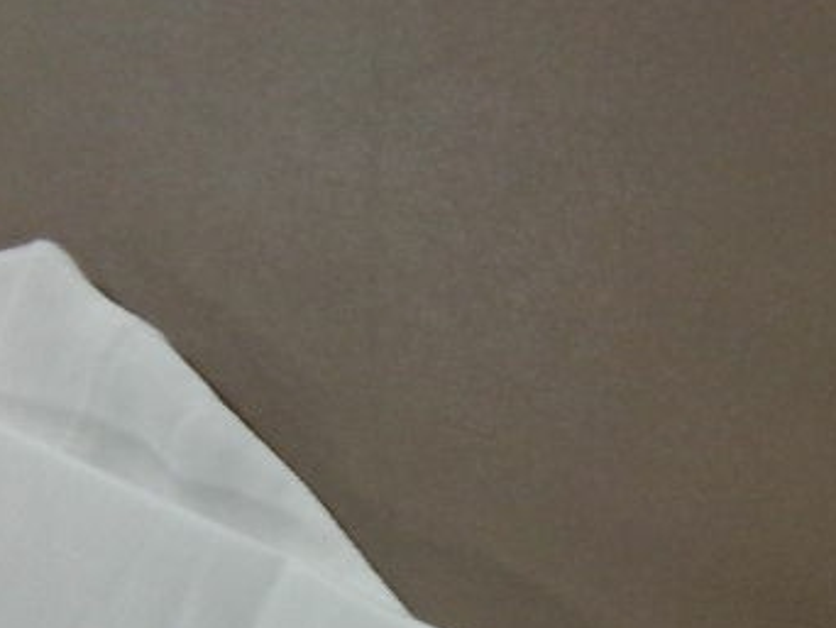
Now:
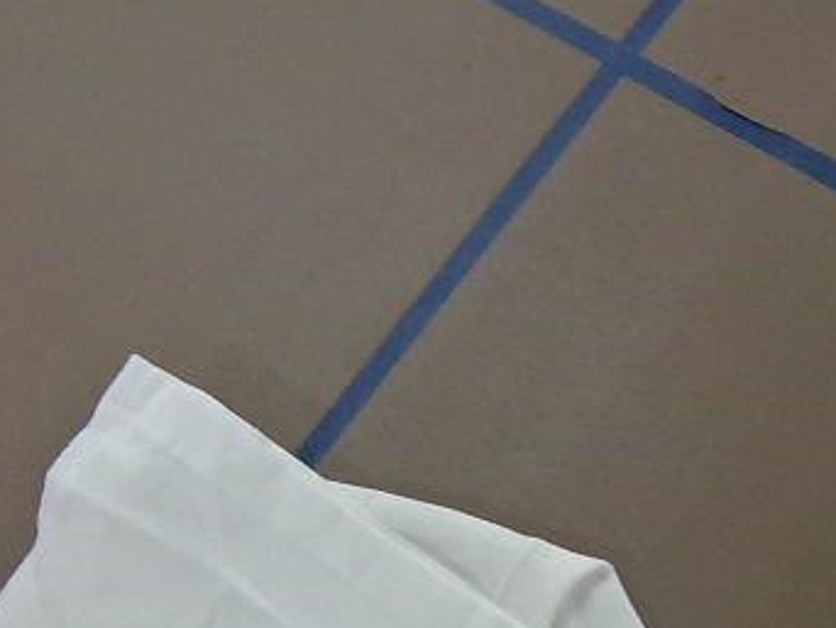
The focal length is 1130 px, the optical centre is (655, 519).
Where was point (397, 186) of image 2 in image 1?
out of view
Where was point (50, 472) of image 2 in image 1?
out of view
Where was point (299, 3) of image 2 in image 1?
out of view
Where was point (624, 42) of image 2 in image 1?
out of view
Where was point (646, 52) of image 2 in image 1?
out of view
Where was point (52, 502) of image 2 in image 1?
out of view
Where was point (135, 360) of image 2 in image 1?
out of view
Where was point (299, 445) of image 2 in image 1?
out of view
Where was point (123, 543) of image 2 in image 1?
out of view
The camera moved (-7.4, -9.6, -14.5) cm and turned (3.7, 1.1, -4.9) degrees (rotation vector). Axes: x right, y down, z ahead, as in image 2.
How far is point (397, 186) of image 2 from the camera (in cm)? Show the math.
In image 1: out of view, so can't triangulate
Depth by eye: about 42.7 cm
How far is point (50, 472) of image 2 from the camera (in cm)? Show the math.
In image 1: out of view, so can't triangulate
Depth by eye: about 41.1 cm
